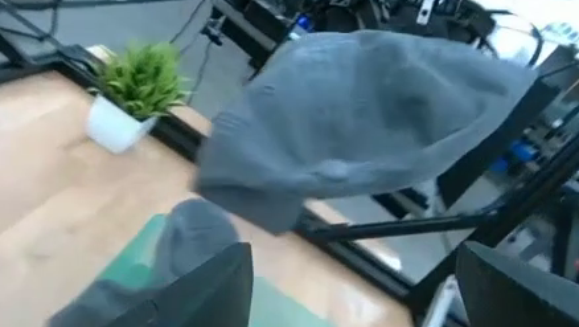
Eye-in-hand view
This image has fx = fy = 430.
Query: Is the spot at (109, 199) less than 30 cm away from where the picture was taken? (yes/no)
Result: no
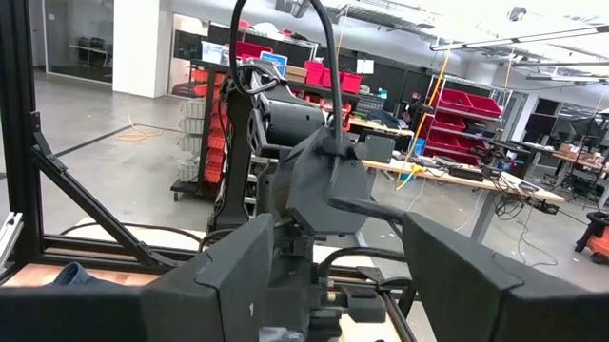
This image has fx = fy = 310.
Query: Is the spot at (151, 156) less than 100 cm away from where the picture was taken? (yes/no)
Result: no
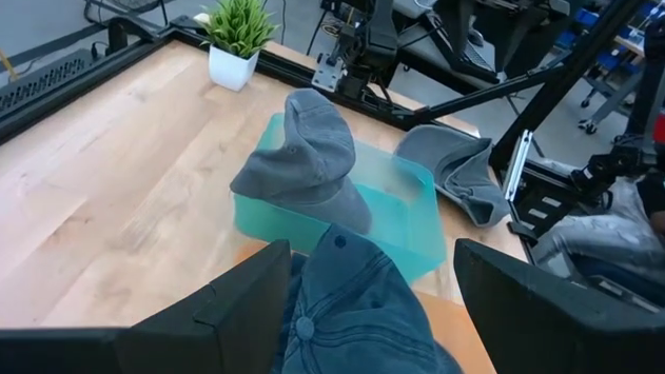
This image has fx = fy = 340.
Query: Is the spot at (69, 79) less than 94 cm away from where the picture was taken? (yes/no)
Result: yes
